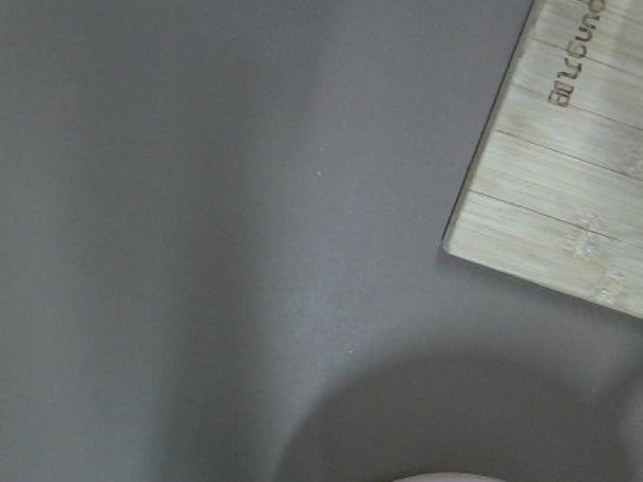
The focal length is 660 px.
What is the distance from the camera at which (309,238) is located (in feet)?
1.131

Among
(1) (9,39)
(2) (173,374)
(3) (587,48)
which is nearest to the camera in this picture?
(3) (587,48)

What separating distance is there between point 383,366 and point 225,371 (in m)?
0.086

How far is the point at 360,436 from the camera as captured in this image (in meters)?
0.369

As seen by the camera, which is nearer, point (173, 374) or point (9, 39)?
point (9, 39)

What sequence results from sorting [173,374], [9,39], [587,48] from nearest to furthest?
[587,48]
[9,39]
[173,374]

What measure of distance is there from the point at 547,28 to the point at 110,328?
267 mm

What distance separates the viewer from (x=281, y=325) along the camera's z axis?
35.6 cm

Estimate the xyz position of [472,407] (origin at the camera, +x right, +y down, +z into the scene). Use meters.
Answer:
(0.082, 0.091, 0.364)

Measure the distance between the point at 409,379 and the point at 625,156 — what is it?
0.158m

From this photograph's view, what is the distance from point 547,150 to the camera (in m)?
0.316

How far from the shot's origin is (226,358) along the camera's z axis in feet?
1.183

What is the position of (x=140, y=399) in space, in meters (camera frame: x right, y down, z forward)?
(-0.099, 0.086, 0.367)

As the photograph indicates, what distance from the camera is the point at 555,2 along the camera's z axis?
30.0 centimetres

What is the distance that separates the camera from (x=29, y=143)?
0.337 m

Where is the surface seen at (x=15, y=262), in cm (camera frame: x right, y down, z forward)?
(-16.0, 1.1, 35.2)

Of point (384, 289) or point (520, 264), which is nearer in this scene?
point (520, 264)

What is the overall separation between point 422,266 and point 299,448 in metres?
0.122

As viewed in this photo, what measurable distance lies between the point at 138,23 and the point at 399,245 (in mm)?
170

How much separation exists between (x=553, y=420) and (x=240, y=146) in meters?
0.224

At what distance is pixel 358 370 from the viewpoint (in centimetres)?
36.0

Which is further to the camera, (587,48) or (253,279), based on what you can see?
(253,279)

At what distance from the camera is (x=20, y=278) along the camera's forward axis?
0.354 metres
